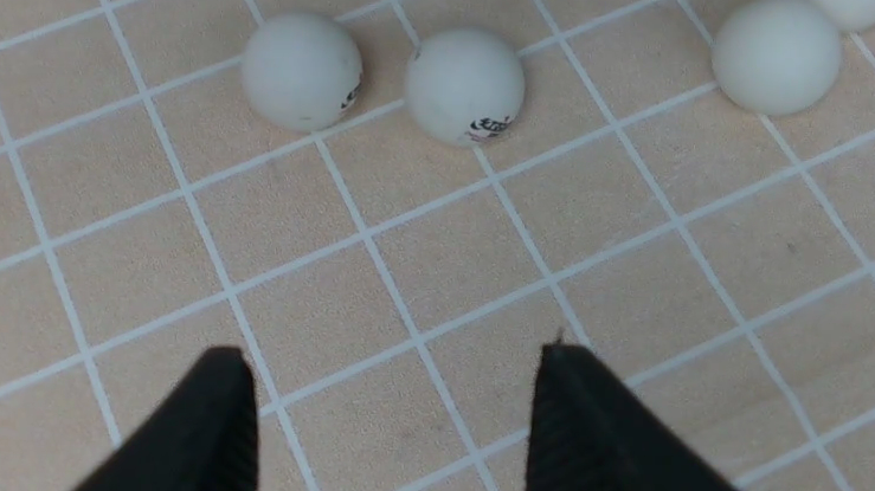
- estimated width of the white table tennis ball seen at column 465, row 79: 3.8 centimeters
